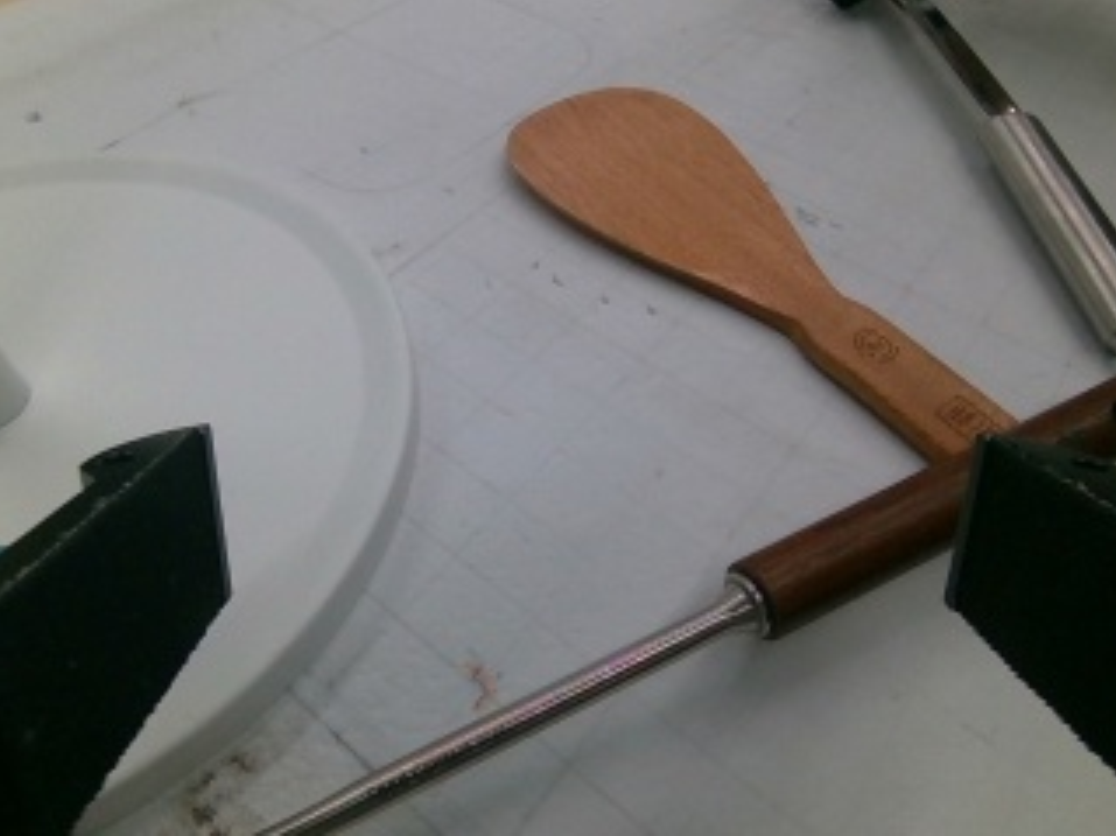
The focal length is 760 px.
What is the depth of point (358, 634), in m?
0.165
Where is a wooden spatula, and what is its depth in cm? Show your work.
Pixel: (620, 155)
Endpoints: (548, 108), (1005, 413)
Size in pixels = √((1005 − 548)² + (413 − 108)²) = 549 px
True size ≈ 17.8 cm
Depth = focal length × true size ÷ size in pixels = 760 × 17.8 ÷ 549 = 24.6 cm
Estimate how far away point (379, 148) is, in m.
0.274
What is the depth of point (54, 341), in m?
0.200
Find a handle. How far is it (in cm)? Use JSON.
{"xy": [858, 348], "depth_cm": 20.7}
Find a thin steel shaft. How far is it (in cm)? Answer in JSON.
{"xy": [554, 704], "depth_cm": 14.5}
